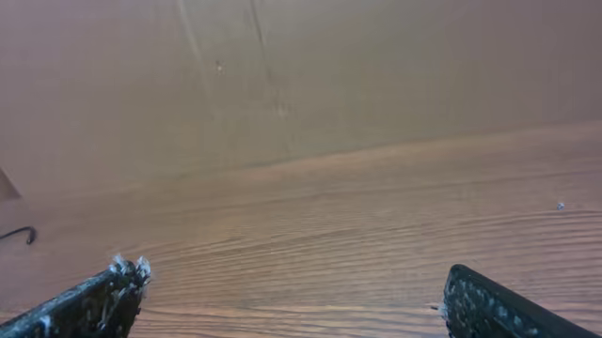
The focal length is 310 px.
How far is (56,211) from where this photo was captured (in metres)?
0.716

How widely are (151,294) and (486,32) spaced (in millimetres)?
634

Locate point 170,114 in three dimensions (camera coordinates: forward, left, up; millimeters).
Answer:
(670, 281, 119)

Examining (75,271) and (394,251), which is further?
(75,271)

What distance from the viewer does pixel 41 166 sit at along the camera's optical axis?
0.809m

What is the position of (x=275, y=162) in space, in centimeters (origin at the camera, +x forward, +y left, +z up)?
(67.0, 5.1, 1.1)

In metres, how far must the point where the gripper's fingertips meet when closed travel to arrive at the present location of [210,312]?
0.283

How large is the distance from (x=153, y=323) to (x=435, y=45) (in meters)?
0.579

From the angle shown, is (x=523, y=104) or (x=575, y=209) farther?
(x=523, y=104)

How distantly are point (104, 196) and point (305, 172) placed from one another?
50.4 cm

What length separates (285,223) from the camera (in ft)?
1.474

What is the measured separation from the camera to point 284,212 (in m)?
0.477

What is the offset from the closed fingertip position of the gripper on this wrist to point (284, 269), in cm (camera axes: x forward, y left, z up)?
(26.9, 1.6, -8.7)

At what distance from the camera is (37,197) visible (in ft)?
2.791

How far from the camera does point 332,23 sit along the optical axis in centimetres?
53.3

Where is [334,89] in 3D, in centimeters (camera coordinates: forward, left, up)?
(58.3, -6.9, 15.0)

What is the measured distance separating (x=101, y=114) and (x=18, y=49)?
8.36 inches

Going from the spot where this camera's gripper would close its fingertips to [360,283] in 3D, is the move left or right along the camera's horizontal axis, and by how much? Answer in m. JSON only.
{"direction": "right", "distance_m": 0.066}

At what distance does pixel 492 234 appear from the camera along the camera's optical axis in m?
0.336

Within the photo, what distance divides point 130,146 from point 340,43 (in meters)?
0.541

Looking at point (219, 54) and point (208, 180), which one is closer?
point (219, 54)

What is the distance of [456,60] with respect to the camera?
52.2cm

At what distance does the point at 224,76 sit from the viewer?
2.001ft

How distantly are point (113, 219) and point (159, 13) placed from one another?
1.352 ft

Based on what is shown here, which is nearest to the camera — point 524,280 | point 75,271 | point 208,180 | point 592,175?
point 524,280

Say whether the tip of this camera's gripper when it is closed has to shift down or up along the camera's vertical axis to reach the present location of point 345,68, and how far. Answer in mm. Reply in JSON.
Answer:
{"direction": "up", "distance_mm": 219}

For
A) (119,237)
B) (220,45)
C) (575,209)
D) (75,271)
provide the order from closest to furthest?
(575,209) → (75,271) → (119,237) → (220,45)
